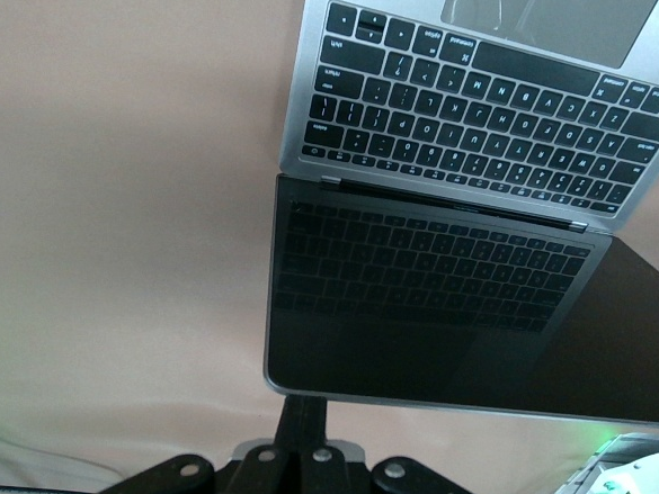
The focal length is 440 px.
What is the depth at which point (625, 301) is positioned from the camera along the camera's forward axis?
280 mm

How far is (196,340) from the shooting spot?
16.40 inches

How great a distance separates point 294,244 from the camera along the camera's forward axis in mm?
252

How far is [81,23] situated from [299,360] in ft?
0.802

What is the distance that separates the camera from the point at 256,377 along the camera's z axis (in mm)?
453

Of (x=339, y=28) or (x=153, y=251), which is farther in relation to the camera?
(x=153, y=251)

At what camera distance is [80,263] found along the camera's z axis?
36.0cm

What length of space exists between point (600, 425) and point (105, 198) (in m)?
0.635

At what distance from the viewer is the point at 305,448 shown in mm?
122

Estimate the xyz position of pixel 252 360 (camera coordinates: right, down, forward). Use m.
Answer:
(-0.077, 0.115, 0.439)

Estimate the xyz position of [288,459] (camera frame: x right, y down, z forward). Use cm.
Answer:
(-1.1, 5.7, 11.5)

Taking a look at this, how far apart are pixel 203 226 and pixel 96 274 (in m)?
0.104

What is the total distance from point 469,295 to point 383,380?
0.302ft

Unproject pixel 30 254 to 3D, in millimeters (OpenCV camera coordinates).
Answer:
(-242, 6, 351)

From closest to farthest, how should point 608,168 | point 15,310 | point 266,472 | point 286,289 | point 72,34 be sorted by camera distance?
point 266,472 < point 286,289 < point 72,34 < point 608,168 < point 15,310

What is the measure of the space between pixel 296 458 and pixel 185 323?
1.026ft

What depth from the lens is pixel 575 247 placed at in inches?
13.22

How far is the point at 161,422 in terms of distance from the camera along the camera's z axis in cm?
48.1

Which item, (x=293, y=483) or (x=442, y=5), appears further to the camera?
(x=442, y=5)

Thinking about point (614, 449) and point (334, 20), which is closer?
point (334, 20)

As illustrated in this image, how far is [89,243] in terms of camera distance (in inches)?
13.77

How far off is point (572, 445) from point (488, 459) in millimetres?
117

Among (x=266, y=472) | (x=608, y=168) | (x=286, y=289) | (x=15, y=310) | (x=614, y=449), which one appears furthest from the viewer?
(x=614, y=449)
